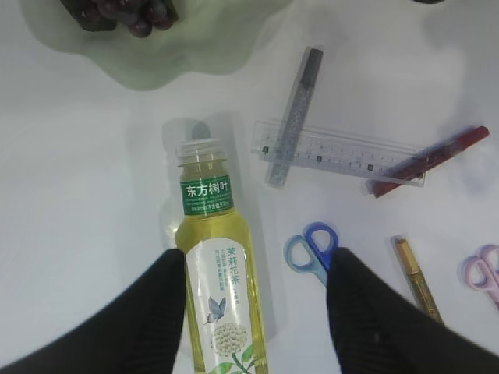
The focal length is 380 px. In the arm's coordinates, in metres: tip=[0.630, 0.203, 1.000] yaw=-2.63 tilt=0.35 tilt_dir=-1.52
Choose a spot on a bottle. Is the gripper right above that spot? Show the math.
Bottle: pixel (214, 234)
Spot straight below the gripper: (216, 203)
Error right in the picture: about -0.003 m
Error up in the picture: about -0.022 m
Picture right, in the arm's axes = (cos(yaw), sin(yaw)) = (cos(-2.63), sin(-2.63)) = (-0.872, -0.490)
Picture up, in the arm's axes = (-sin(yaw), cos(yaw)) = (0.490, -0.872)
Move = error right * picture right + error up * picture up = -0.003 * (-0.872, -0.490) + (-0.022) * (0.490, -0.872) = (-0.008, 0.021) m
Goal = tip + move = (0.630, 0.203) + (-0.008, 0.021) = (0.622, 0.224) m
Distance to move = sqrt((-0.008)^2 + 0.021^2) = 0.022 m
Lined up (within 0.02 m)? 0.022 >= 0.02, so no
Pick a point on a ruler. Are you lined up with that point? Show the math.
Ruler: pixel (324, 149)
Spot straight below the gripper: (216, 203)
Error right in the picture: about 0.104 m
Error up in the picture: about 0.042 m
Picture right, in the arm's axes = (cos(yaw), sin(yaw)) = (cos(-2.63), sin(-2.63)) = (-0.872, -0.490)
Picture up, in the arm's axes = (-sin(yaw), cos(yaw)) = (0.490, -0.872)
Move = error right * picture right + error up * picture up = 0.104 * (-0.872, -0.490) + 0.042 * (0.490, -0.872) = (-0.070, -0.088) m
Goal = tip + move = (0.630, 0.203) + (-0.070, -0.088) = (0.560, 0.115) m
Distance to move = sqrt((-0.070)^2 + (-0.088)^2) = 0.112 m
Lined up (within 0.02 m)? 0.112 >= 0.02, so no
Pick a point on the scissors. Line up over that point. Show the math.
Scissors: pixel (320, 265)
Spot straight below the gripper: (216, 203)
Error right in the picture: about 0.100 m
Error up in the picture: about -0.065 m
Picture right, in the arm's axes = (cos(yaw), sin(yaw)) = (cos(-2.63), sin(-2.63)) = (-0.872, -0.490)
Picture up, in the arm's axes = (-sin(yaw), cos(yaw)) = (0.490, -0.872)
Move = error right * picture right + error up * picture up = 0.100 * (-0.872, -0.490) + (-0.065) * (0.490, -0.872) = (-0.119, 0.008) m
Goal = tip + move = (0.630, 0.203) + (-0.119, 0.008) = (0.511, 0.211) m
Distance to move = sqrt((-0.119)^2 + 0.008^2) = 0.119 m
Already lined up (within 0.02 m)? 0.119 >= 0.02, so no
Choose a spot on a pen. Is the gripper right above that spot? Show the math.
Pen: pixel (418, 282)
Spot straight below the gripper: (216, 203)
Error right in the picture: about 0.196 m
Error up in the picture: about -0.084 m
Picture right, in the arm's axes = (cos(yaw), sin(yaw)) = (cos(-2.63), sin(-2.63)) = (-0.872, -0.490)
Picture up, in the arm's axes = (-sin(yaw), cos(yaw)) = (0.490, -0.872)
Move = error right * picture right + error up * picture up = 0.196 * (-0.872, -0.490) + (-0.084) * (0.490, -0.872) = (-0.212, -0.023) m
Goal = tip + move = (0.630, 0.203) + (-0.212, -0.023) = (0.418, 0.180) m
Distance to move = sqrt((-0.212)^2 + (-0.023)^2) = 0.213 m
Lined up (within 0.02 m)? 0.213 >= 0.02, so no
